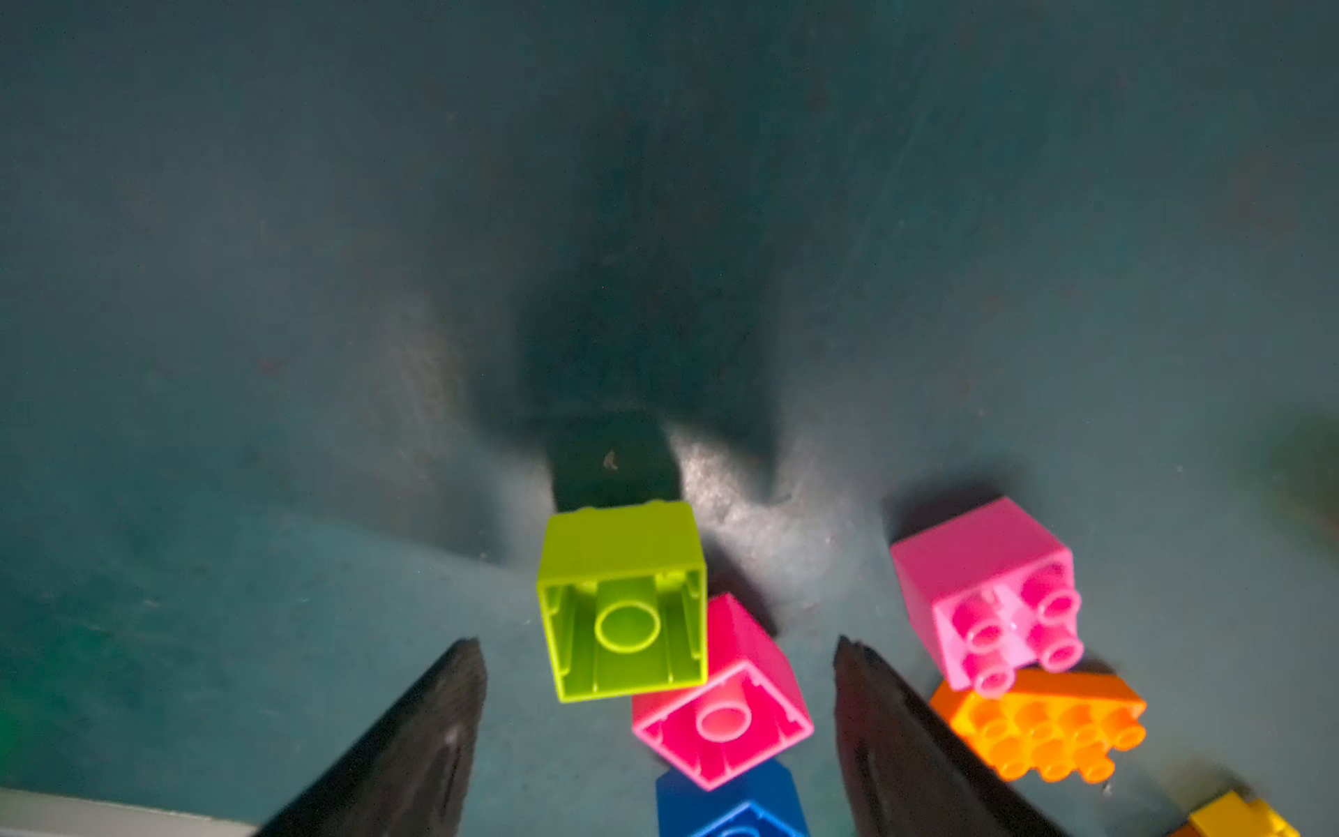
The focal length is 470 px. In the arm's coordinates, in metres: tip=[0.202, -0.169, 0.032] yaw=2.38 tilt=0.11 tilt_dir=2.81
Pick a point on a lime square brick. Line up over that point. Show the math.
Lime square brick: pixel (623, 600)
Where the gripper would land: (662, 669)
Gap right in the image ≈ -0.007 m
Gap up in the image ≈ 0.017 m
Image right, in the arm's axes = (cos(yaw), sin(yaw)) = (cos(2.38), sin(2.38)) = (-0.724, 0.690)
Image up, in the arm's axes = (-sin(yaw), cos(yaw)) = (-0.690, -0.724)
Move = gap right × image right + gap up × image up = -0.007 × (-0.724, 0.690) + 0.017 × (-0.690, -0.724) = (-0.007, -0.017) m
New position = tip + move = (0.202, -0.169) + (-0.007, -0.017) = (0.195, -0.186) m
Distance to move = √((-0.007)² + (-0.017)²) = 0.018 m
Already lined up (within 0.02 m)? 0.018 < 0.02, so yes
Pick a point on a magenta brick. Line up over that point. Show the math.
Magenta brick: pixel (725, 709)
Where the gripper would land: (662, 669)
Gap right in the image ≈ 0.016 m
Gap up in the image ≈ -0.022 m
Image right, in the arm's axes = (cos(yaw), sin(yaw)) = (cos(2.38), sin(2.38)) = (-0.724, 0.690)
Image up, in the arm's axes = (-sin(yaw), cos(yaw)) = (-0.690, -0.724)
Move = gap right × image right + gap up × image up = 0.016 × (-0.724, 0.690) + (-0.022) × (-0.690, -0.724) = (0.004, 0.027) m
New position = tip + move = (0.202, -0.169) + (0.004, 0.027) = (0.206, -0.142) m
Distance to move = √(0.004² + 0.027²) = 0.027 m
Already lined up (within 0.02 m)? 0.027 ≥ 0.02, so no
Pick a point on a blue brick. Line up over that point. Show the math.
Blue brick: pixel (732, 803)
Where the gripper would land: (662, 669)
Gap right in the image ≈ 0.019 m
Gap up in the image ≈ -0.051 m
Image right, in the arm's axes = (cos(yaw), sin(yaw)) = (cos(2.38), sin(2.38)) = (-0.724, 0.690)
Image up, in the arm's axes = (-sin(yaw), cos(yaw)) = (-0.690, -0.724)
Move = gap right × image right + gap up × image up = 0.019 × (-0.724, 0.690) + (-0.051) × (-0.690, -0.724) = (0.021, 0.050) m
New position = tip + move = (0.202, -0.169) + (0.021, 0.050) = (0.223, -0.119) m
Distance to move = √(0.021² + 0.050²) = 0.054 m
Already lined up (within 0.02 m)? 0.054 ≥ 0.02, so no
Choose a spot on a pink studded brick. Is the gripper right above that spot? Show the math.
Pink studded brick: pixel (992, 579)
Where the gripper would land: (662, 669)
Gap right in the image ≈ 0.074 m
Gap up in the image ≈ 0.011 m
Image right, in the arm's axes = (cos(yaw), sin(yaw)) = (cos(2.38), sin(2.38)) = (-0.724, 0.690)
Image up, in the arm's axes = (-sin(yaw), cos(yaw)) = (-0.690, -0.724)
Move = gap right × image right + gap up × image up = 0.074 × (-0.724, 0.690) + 0.011 × (-0.690, -0.724) = (-0.061, 0.043) m
New position = tip + move = (0.202, -0.169) + (-0.061, 0.043) = (0.141, -0.126) m
Distance to move = √((-0.061)² + 0.043²) = 0.075 m
Lined up (within 0.02 m)? 0.075 ≥ 0.02, so no
